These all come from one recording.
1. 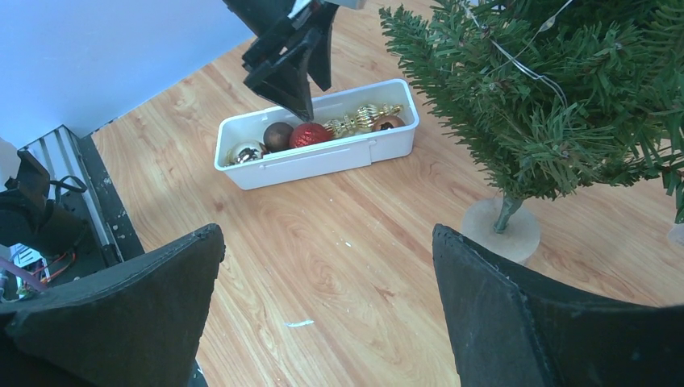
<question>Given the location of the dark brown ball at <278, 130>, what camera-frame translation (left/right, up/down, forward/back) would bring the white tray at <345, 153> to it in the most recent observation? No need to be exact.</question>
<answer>Left by 9 centimeters, up by 4 centimeters, forward by 4 centimeters.</answer>
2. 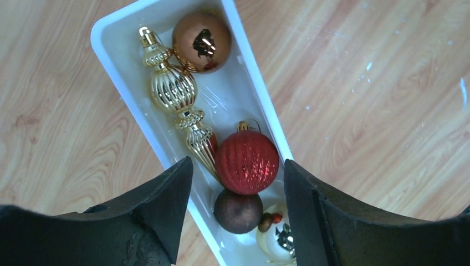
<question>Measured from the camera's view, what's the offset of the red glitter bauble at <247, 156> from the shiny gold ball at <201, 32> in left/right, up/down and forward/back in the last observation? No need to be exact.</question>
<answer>Right by 3 centimeters, down by 9 centimeters, forward by 2 centimeters.</answer>
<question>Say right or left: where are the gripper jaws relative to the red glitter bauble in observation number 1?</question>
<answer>Right.</answer>
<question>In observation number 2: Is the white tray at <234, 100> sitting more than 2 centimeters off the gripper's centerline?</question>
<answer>Yes.</answer>
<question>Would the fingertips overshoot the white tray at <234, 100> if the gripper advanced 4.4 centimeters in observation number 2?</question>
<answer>No.</answer>
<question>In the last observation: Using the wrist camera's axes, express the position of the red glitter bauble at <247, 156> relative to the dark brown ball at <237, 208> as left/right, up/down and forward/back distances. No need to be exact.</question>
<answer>Right by 1 centimeter, up by 5 centimeters, back by 2 centimeters.</answer>
